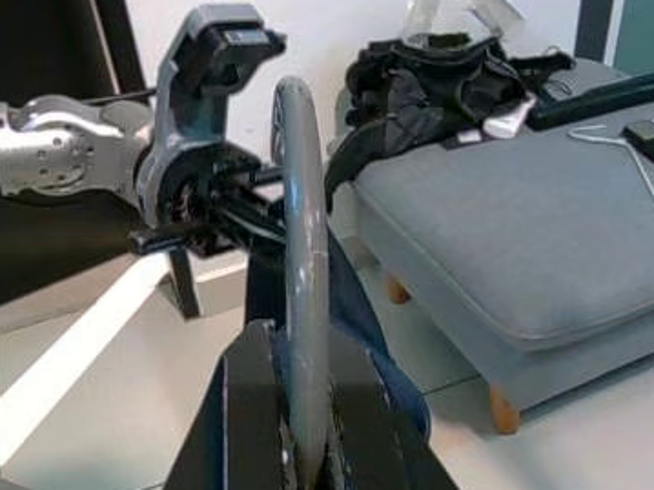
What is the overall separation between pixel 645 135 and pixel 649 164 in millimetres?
47

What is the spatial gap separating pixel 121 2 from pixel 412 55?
45.5 cm

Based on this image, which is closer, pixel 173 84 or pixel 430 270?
pixel 173 84

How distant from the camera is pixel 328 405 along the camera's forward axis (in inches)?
3.12

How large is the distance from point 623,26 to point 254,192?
117.2 centimetres

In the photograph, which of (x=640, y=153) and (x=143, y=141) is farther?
(x=640, y=153)

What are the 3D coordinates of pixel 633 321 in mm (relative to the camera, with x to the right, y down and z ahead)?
(390, 99, 1008)

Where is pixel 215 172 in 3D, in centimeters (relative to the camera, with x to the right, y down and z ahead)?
(-6.5, -4.3, 42.7)

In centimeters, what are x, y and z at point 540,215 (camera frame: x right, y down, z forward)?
(28.0, -3.9, 102.6)

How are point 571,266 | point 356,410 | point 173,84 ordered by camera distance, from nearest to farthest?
point 356,410 < point 173,84 < point 571,266

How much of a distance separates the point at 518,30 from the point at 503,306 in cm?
58.2

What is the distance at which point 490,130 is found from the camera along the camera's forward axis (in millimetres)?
1173

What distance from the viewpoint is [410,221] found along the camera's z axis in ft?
3.521

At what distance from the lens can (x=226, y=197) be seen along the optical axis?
424 millimetres

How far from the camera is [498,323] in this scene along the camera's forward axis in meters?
0.946

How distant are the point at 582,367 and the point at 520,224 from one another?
0.207 m

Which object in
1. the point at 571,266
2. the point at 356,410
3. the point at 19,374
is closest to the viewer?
the point at 356,410

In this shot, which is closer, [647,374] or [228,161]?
[228,161]

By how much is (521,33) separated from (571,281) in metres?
0.558

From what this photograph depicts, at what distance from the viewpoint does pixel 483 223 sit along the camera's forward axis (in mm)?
1026

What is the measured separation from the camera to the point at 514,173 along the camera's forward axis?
3.588 ft

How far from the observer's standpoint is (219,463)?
0.074 meters

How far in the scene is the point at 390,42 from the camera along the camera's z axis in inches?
46.87
